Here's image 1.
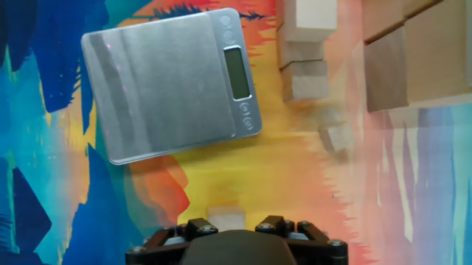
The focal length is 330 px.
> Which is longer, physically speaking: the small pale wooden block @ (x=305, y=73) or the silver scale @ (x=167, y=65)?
silver scale
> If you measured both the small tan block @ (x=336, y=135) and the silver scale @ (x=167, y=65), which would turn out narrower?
small tan block
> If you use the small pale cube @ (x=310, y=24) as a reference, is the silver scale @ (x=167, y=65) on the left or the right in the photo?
left
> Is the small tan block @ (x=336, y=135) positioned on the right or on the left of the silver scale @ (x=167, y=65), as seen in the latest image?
right
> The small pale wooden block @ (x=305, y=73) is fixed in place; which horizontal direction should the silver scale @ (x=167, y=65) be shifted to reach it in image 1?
right
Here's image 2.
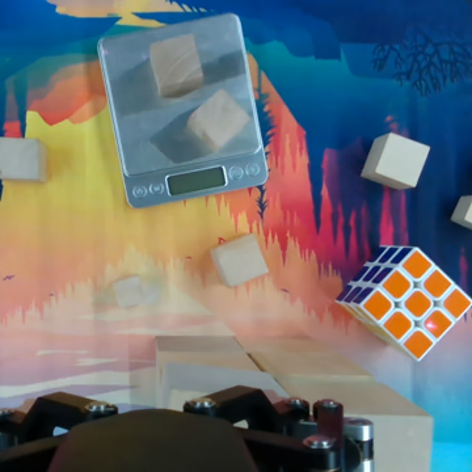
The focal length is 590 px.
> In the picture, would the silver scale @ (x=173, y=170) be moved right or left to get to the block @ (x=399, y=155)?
right
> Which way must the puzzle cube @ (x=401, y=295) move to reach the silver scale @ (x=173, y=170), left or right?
left
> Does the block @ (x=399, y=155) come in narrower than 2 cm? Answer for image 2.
no
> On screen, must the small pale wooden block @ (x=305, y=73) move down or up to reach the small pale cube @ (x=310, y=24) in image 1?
up
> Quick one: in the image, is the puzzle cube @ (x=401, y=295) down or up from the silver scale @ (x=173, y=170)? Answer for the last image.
down
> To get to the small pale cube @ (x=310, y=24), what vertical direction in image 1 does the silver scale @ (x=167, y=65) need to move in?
up
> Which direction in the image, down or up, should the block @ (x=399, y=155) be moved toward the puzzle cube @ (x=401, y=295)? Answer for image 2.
down
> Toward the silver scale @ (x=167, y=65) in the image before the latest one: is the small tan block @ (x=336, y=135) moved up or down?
up
